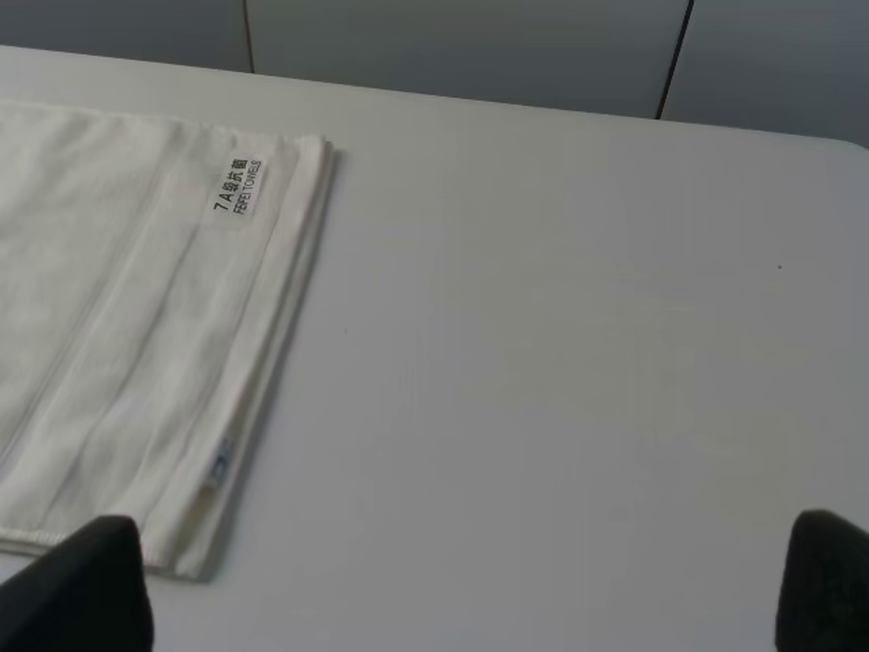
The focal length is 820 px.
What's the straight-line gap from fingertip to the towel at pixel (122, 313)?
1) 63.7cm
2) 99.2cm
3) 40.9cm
3
